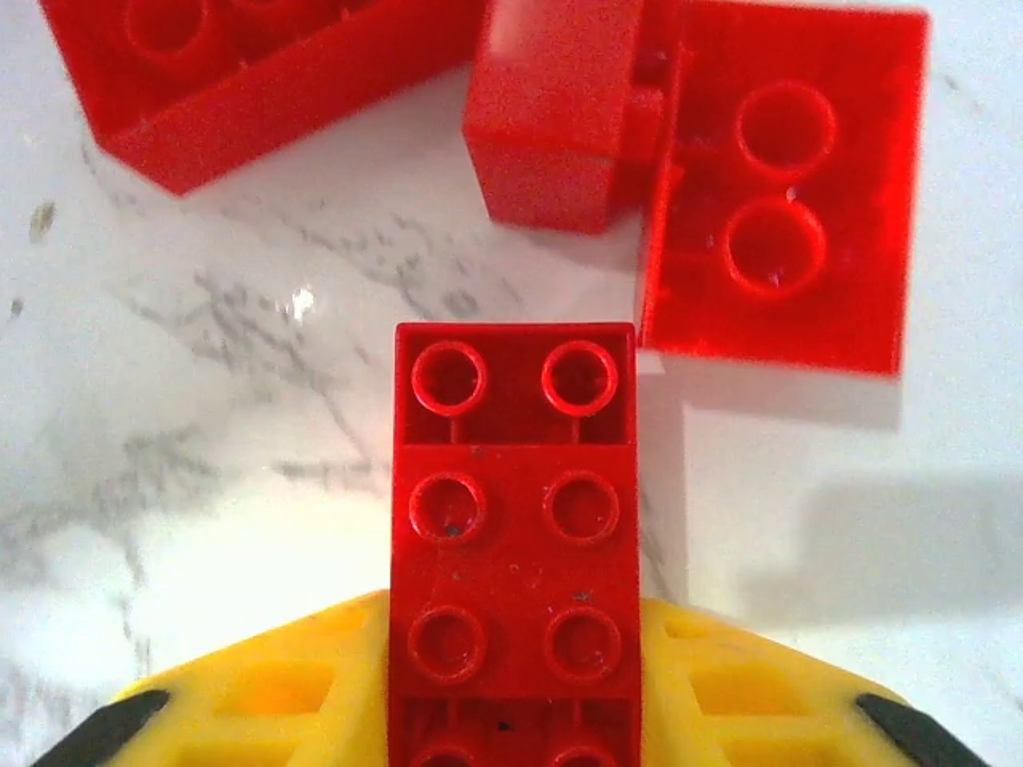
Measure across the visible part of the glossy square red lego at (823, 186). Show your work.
Actual size ~ 3.2 cm
Endpoints: (658, 174), (913, 194)
Size in pixels = sqrt((913 - 658)**2 + (194 - 174)**2) = 256 px
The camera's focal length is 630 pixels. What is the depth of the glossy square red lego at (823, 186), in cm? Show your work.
Distance = focal length * actual size / size in pixels = 630 * 3.2 / 256 = 7.9 cm
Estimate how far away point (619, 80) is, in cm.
7.6
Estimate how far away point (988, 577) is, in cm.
9.5
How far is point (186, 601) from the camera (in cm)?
10.5
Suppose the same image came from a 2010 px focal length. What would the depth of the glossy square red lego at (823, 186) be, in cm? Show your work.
Distance = focal length * actual size / size in pixels = 2010 * 3.2 / 256 = 25.1 cm
